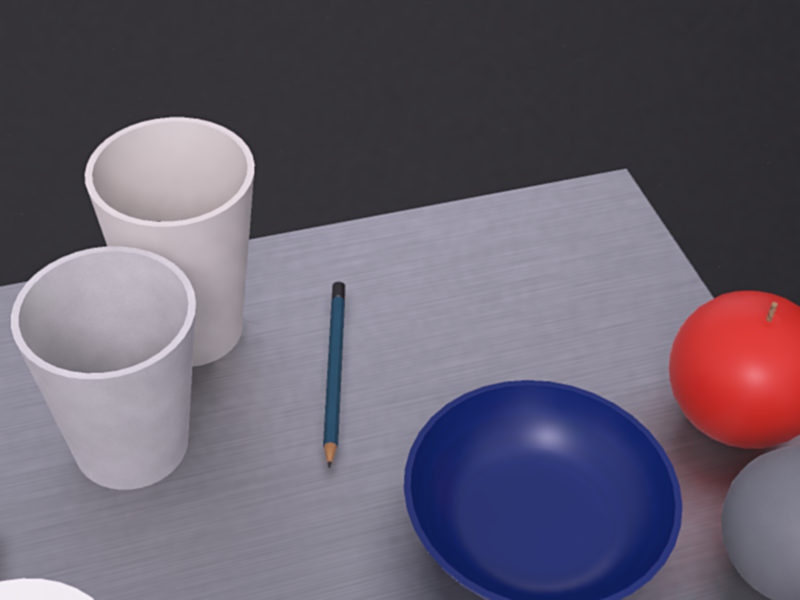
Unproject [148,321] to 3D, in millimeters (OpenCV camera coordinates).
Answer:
(-113, 10, 545)

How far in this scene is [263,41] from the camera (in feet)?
7.824

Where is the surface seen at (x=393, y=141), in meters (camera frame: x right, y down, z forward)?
(-0.012, -0.286, 2.187)

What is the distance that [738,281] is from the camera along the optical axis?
197.3 cm

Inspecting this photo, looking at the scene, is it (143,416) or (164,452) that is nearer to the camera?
(143,416)

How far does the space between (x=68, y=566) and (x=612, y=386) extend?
0.270 metres

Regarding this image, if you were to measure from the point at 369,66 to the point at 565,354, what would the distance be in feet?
5.900

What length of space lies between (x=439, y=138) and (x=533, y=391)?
167.2 cm

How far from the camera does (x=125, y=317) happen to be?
0.546 metres

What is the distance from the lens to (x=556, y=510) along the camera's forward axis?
1.784 feet

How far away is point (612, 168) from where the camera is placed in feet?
7.079

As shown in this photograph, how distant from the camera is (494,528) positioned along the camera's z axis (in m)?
0.536

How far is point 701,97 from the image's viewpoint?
2.312m

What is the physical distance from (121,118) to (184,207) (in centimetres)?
168.1

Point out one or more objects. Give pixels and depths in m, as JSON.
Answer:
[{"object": "bowl", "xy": [542, 494], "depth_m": 0.549}]

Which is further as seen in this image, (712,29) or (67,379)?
(712,29)

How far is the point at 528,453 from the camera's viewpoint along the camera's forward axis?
562 mm

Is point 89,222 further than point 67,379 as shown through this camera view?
Yes
